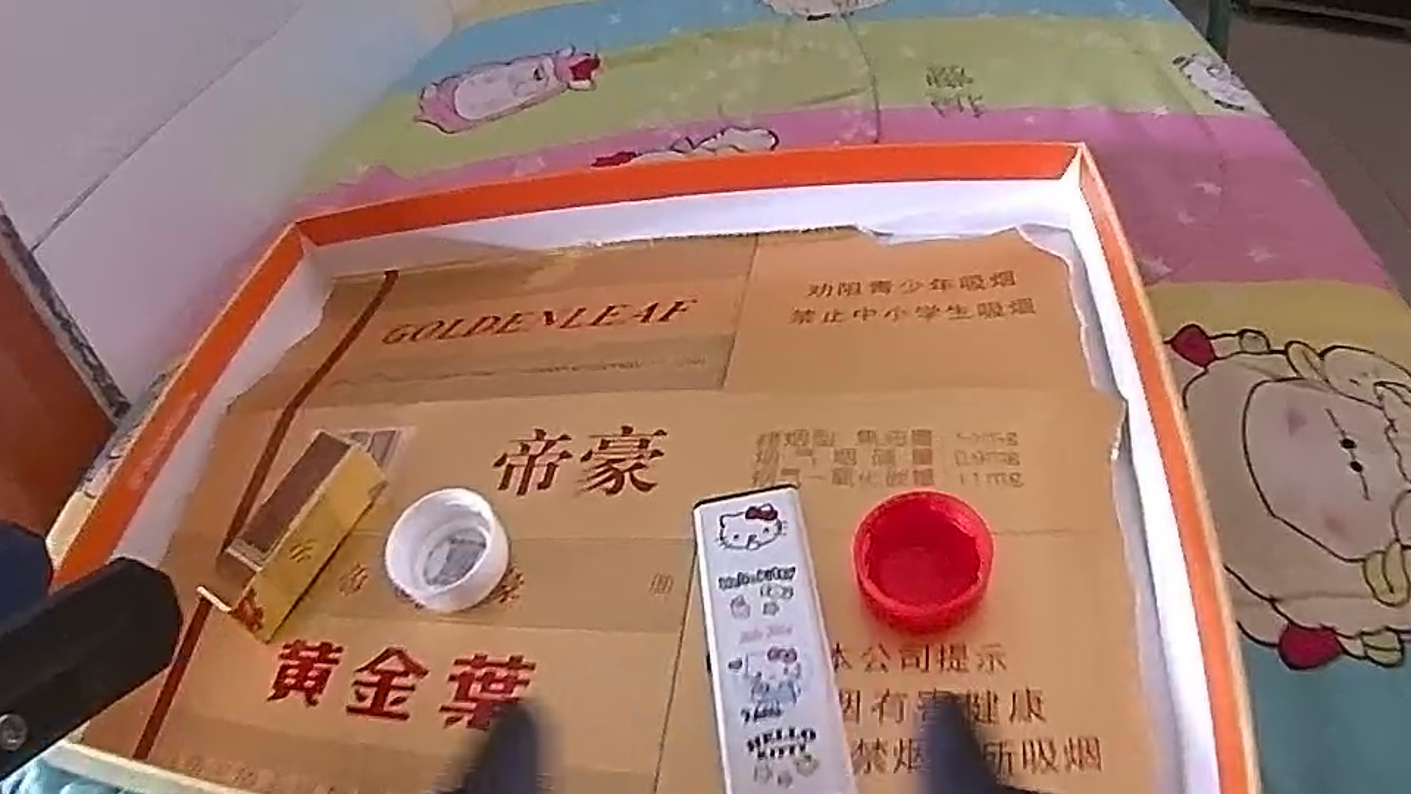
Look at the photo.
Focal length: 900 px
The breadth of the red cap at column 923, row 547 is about 3 centimeters.
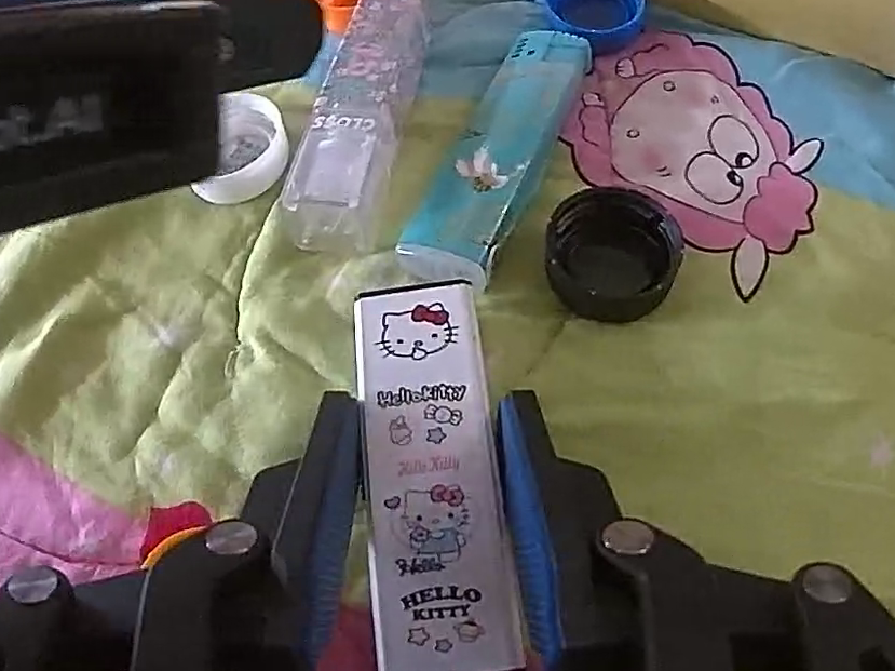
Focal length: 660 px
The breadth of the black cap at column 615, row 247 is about 3 centimeters.
